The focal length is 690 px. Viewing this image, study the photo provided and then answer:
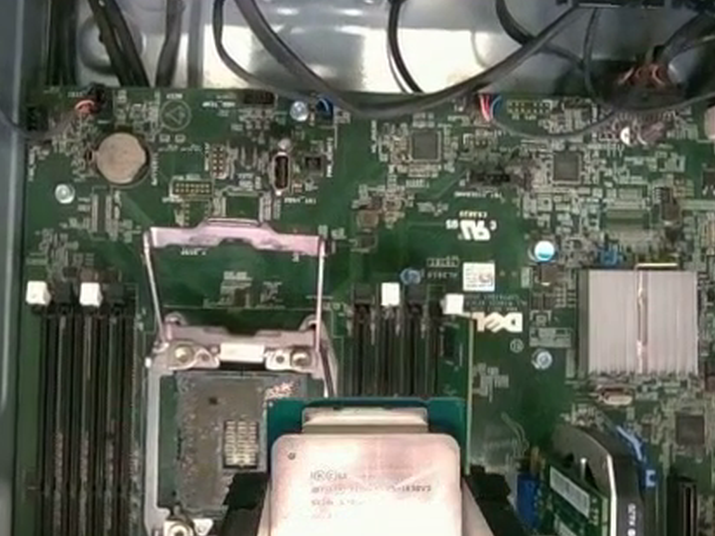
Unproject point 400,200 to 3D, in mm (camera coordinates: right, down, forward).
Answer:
(17, -28, 281)

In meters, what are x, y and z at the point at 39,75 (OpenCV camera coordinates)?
(-0.133, -0.081, 0.278)

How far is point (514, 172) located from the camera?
28.3cm

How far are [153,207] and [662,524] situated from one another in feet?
0.792

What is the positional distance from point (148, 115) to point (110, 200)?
0.038 m

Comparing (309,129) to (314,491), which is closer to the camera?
(314,491)

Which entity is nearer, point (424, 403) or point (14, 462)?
point (424, 403)

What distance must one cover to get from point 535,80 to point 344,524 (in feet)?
0.692

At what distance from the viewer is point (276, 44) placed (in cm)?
22.3

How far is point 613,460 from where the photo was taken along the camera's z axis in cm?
21.8

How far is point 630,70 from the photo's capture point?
282 mm

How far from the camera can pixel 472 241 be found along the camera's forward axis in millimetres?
282

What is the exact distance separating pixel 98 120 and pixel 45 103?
22 mm

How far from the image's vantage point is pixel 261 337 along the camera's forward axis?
0.889ft

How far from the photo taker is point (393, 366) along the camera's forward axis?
0.910ft

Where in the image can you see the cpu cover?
(236, 236)

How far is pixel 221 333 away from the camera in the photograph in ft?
0.900

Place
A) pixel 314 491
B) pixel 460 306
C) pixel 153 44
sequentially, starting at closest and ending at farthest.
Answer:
pixel 314 491 < pixel 460 306 < pixel 153 44
